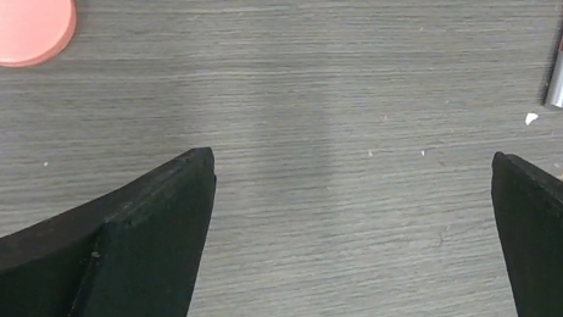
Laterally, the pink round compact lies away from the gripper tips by 16.7 cm left.
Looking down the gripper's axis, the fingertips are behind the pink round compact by 11.3 cm.
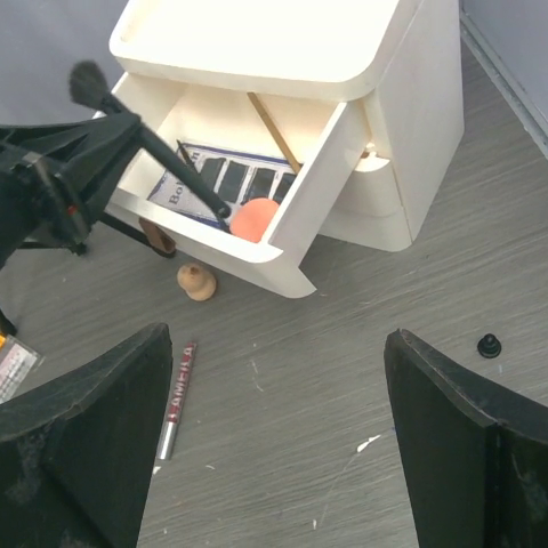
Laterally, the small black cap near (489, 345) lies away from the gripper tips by 19.5 cm right.
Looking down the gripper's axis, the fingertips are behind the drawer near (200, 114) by 37.3 cm.
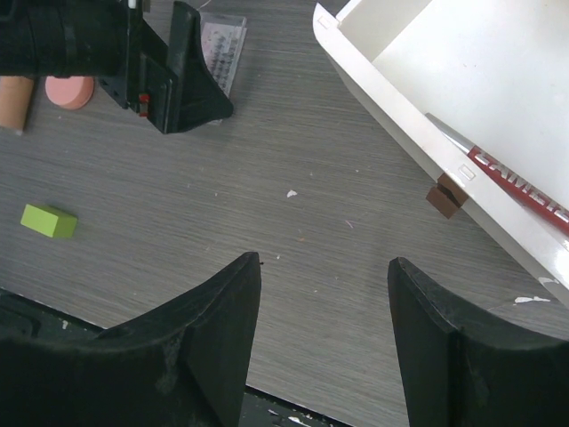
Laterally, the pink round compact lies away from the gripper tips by 29.6 cm left.
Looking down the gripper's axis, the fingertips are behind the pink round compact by 31.3 cm.
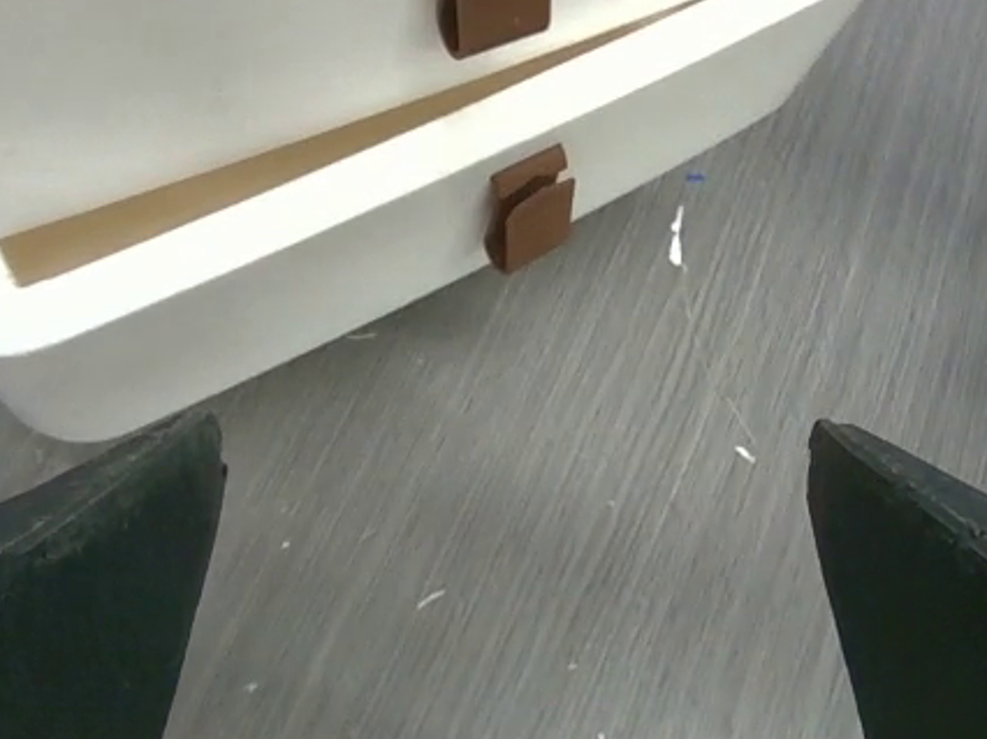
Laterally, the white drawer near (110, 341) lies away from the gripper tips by 8.2 cm left.
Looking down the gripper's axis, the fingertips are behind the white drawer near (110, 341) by 4.3 cm.
